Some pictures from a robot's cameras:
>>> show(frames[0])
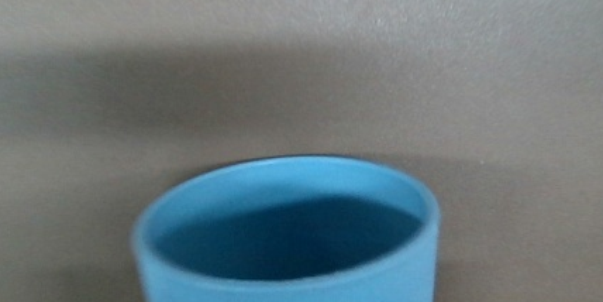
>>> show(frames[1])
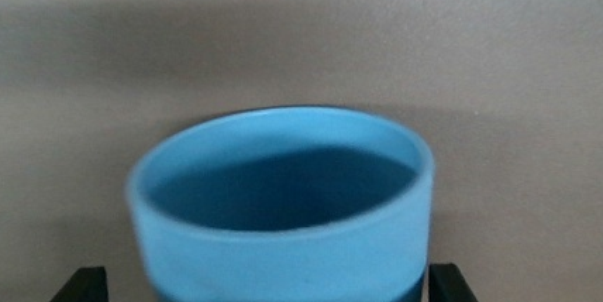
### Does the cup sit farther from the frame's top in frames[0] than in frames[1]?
yes

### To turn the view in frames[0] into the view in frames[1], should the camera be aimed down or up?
down

